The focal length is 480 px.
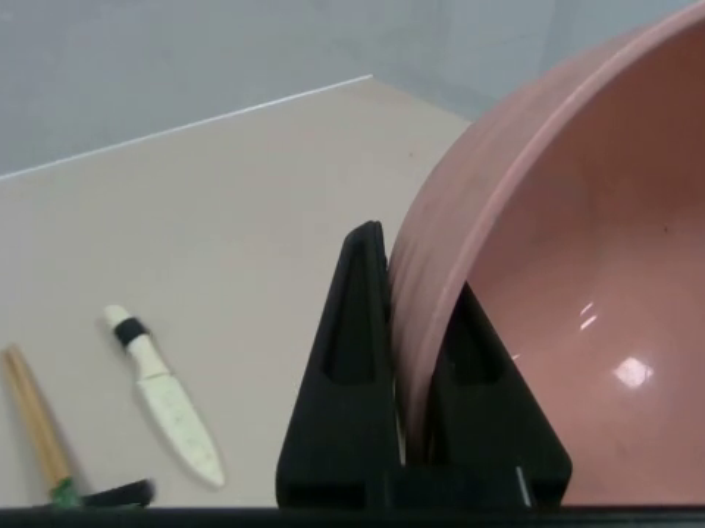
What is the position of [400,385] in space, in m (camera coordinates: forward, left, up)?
(0.089, -0.009, -0.022)

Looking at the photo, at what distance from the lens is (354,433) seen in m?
0.077

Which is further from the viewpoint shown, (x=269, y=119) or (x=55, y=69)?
(x=269, y=119)

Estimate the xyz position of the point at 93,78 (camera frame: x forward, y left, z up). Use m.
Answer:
(0.627, 0.331, 0.237)

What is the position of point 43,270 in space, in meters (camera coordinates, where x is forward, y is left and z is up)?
(0.501, 0.316, -0.007)

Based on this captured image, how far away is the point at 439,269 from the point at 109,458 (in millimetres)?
347

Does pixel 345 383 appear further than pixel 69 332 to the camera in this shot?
No

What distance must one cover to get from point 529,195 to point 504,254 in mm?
18

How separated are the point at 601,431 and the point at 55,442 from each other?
359 millimetres

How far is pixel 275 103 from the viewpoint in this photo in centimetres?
82.7

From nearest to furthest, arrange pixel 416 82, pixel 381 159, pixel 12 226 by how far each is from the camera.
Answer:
pixel 12 226, pixel 381 159, pixel 416 82

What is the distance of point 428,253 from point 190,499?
11.99 inches

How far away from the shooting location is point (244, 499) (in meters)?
0.324

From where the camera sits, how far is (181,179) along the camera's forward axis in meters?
0.654

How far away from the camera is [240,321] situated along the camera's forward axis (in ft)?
1.487

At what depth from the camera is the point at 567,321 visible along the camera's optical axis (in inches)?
6.13

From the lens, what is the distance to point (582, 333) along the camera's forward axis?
15.7cm

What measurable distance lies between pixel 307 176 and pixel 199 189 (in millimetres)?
145

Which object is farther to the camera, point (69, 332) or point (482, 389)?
point (69, 332)

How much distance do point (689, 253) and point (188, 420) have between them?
1.090 feet

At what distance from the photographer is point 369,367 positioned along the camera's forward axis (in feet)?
0.296

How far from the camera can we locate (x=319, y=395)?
8.3 cm

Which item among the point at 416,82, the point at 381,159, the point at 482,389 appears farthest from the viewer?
the point at 416,82
